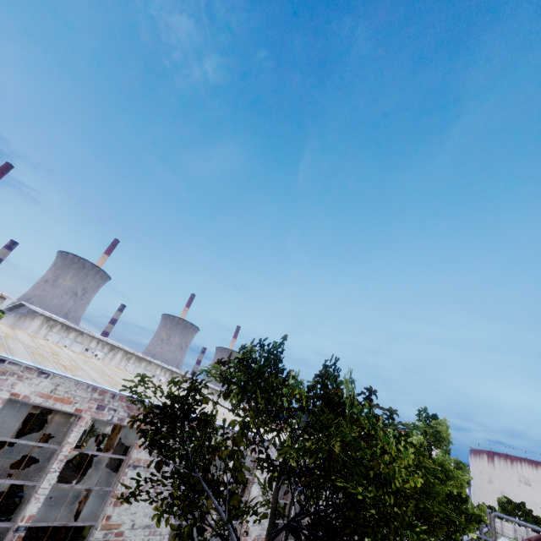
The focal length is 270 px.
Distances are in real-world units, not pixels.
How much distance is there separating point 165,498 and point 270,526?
2.63m

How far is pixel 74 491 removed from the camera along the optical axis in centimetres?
1335

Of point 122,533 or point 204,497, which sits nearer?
point 204,497

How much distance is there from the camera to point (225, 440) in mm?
5520

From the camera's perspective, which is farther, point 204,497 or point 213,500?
point 204,497

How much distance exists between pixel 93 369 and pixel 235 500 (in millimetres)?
6740

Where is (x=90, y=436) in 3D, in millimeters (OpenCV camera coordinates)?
(-11280, 10381, 16906)

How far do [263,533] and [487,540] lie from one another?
61.9 metres

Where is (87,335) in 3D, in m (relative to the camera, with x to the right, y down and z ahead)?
(-17.98, 6.35, 26.58)

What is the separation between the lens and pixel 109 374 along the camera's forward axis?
10070 mm

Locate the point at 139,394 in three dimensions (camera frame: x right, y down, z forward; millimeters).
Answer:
(-2454, 2312, 5051)

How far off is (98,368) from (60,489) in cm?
818

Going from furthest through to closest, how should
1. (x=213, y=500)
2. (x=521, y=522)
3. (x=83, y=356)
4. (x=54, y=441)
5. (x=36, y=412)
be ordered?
1. (x=521, y=522)
2. (x=36, y=412)
3. (x=54, y=441)
4. (x=83, y=356)
5. (x=213, y=500)

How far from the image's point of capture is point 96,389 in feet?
24.8

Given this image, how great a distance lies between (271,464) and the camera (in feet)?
16.0

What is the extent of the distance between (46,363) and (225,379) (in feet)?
16.0

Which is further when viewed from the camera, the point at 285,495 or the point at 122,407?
the point at 285,495

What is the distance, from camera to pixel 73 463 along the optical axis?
53.5 feet

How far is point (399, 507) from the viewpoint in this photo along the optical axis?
4.50 meters

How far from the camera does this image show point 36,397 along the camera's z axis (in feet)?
21.5

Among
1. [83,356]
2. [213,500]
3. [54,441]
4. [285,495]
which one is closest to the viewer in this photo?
[213,500]

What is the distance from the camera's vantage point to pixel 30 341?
30.8 ft

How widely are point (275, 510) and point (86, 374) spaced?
6431 mm
